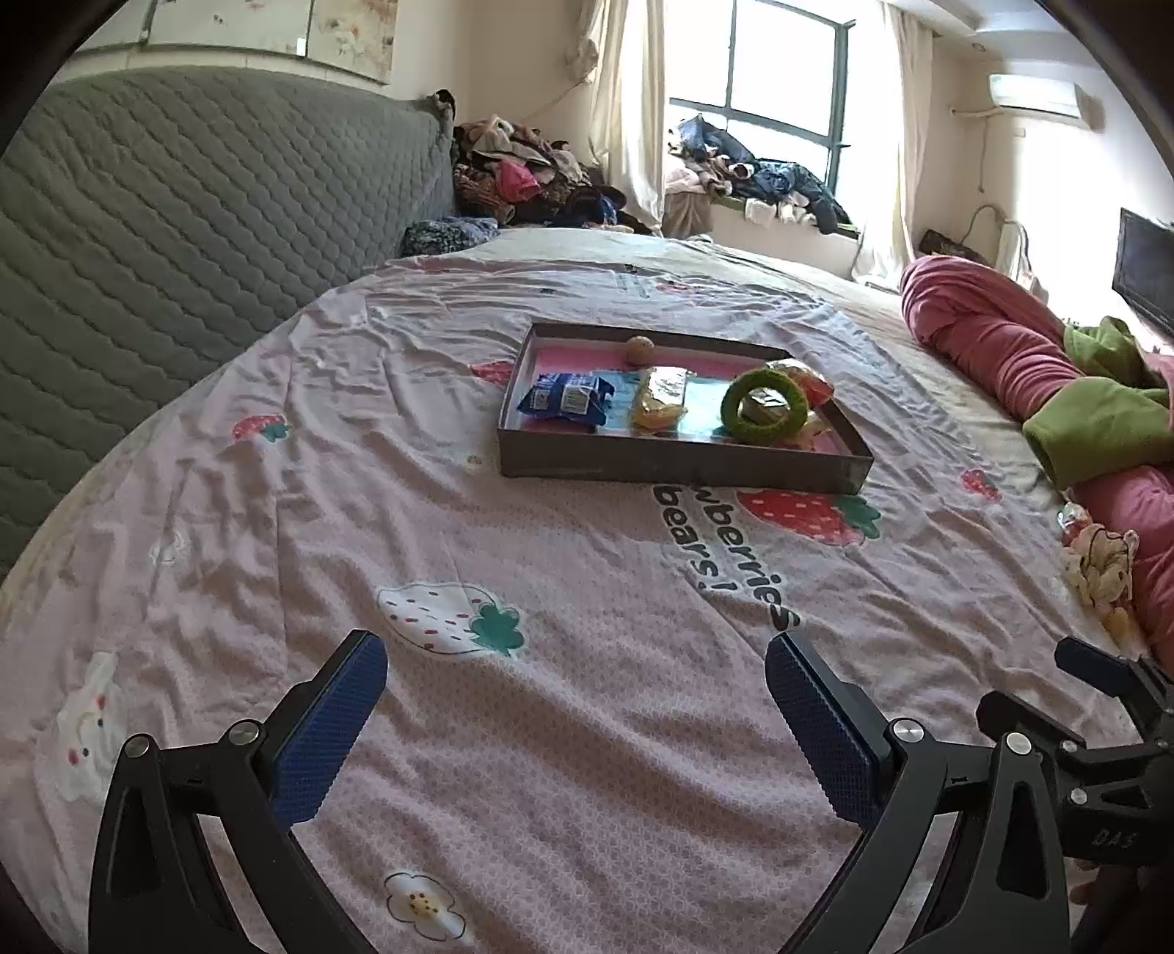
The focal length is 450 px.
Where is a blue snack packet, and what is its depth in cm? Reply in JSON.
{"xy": [577, 398], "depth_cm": 36.2}
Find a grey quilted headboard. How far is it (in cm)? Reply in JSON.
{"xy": [295, 164], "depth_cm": 56.8}
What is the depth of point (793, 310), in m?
0.749
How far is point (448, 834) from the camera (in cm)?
13.4
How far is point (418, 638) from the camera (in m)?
0.201
